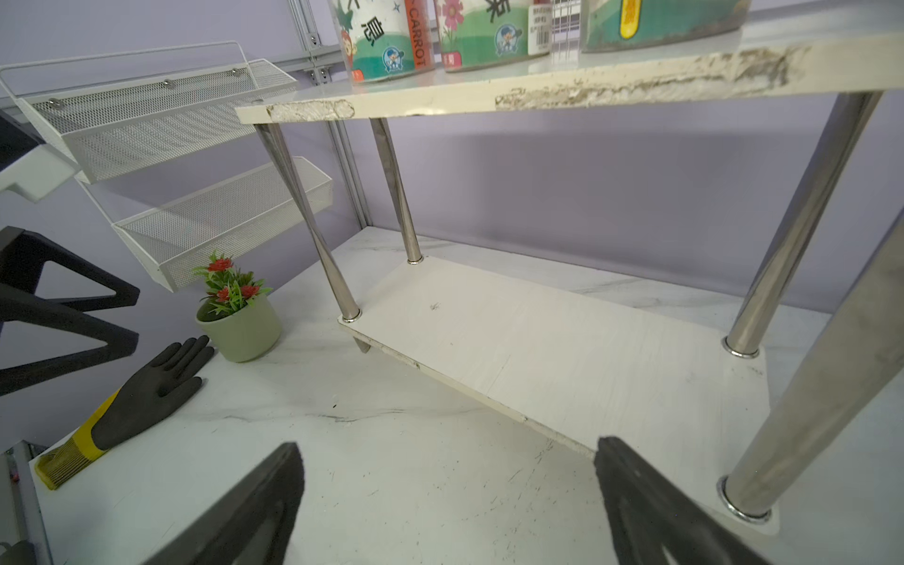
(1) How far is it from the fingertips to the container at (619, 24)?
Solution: Around 205 millimetres to the container at (619, 24).
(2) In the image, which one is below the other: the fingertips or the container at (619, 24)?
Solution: The fingertips appear below the container at (619, 24) in the image.
